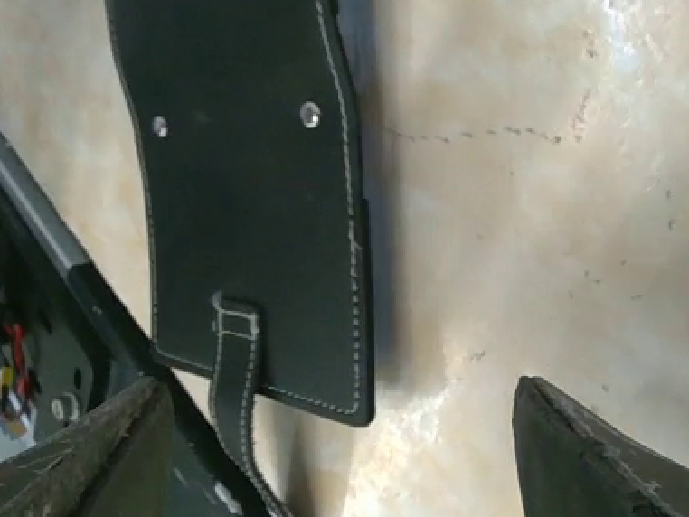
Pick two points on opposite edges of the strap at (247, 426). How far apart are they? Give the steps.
True span ≈ 6.5 cm
Endpoints: (220, 293), (263, 502)
Span in the image = √((263 - 220)² + (502 - 293)²) = 213 px
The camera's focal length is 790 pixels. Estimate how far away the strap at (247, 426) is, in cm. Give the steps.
Depth = focal length × true span / span in the image = 790 × 6.5 / 213 = 24.1 cm
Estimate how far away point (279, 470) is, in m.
0.26
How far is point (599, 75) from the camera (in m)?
0.15
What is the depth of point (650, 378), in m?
0.15
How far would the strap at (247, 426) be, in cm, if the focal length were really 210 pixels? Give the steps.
Depth = focal length × true span / span in the image = 210 × 6.5 / 213 = 6.4 cm
